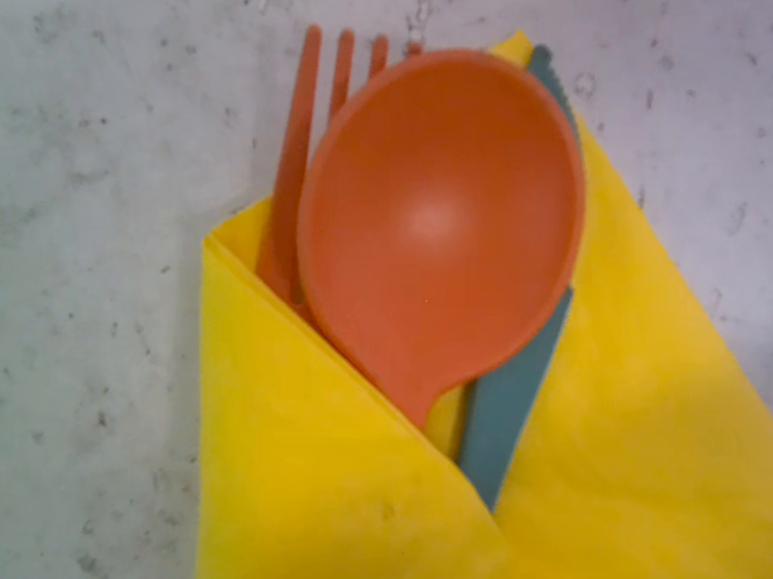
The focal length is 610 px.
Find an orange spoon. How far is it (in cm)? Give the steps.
Pixel: (442, 225)
Edge pixels: (335, 113), (545, 322)
Apparent size = √((545 - 335)² + (322 - 113)²) = 296 px
Real size ≈ 4.2 cm
Distance from the camera = focal length · real size / apparent size = 610 · 4.2 / 296 = 8.7 cm
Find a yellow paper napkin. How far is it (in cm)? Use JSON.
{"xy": [338, 572], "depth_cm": 8.7}
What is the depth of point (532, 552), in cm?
9.7
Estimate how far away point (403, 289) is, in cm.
9.2
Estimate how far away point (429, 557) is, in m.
0.089
